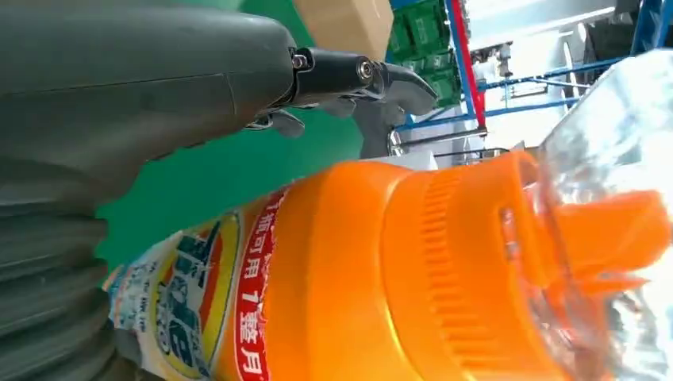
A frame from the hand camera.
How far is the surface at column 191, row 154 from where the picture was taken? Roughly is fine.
39 centimeters
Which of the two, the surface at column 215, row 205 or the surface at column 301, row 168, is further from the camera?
the surface at column 301, row 168
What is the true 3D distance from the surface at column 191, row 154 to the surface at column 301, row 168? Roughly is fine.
22 centimeters
